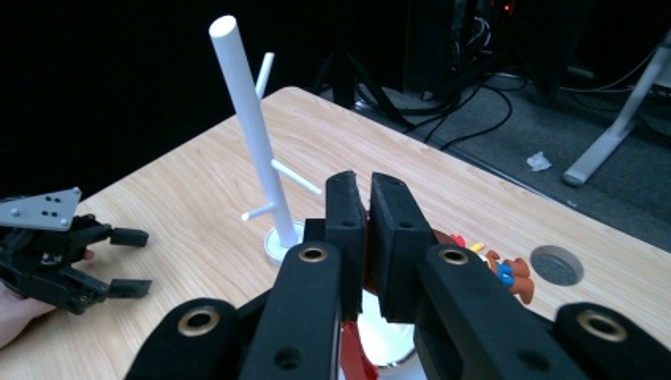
How long would a straight line from the spot at x=155, y=338 to the stand @ x=247, y=119 be? A rough figure will do. Spell it out. Two hundred thirty-nine millimetres.
From the camera's point of view, is the spot at x=622, y=228 more than 2200 millimetres away? Return a boolean. False
Which one's further back, the spot at x=402, y=201 or the stand @ x=247, y=119? The stand @ x=247, y=119.
Is it more than 30 millimetres from the camera to the spot at x=386, y=244? Return a boolean. True
What's the depth of the spot at x=549, y=244 in this frame? A rough figure will do. Spell it out. Three hundred seventy-six millimetres.
Say which is nearer to the lens: the spot at x=155, y=338 or the spot at x=53, y=195. The spot at x=155, y=338.
What's the camera's distance to the spot at x=284, y=225? A rough figure will do. Spell it out. Three hundred sixty-eight millimetres.
How long would a straight line from the spot at x=53, y=195 to the spot at x=622, y=228 be? A rough figure will do. Spell it out. One thousand four hundred thirty-eight millimetres.
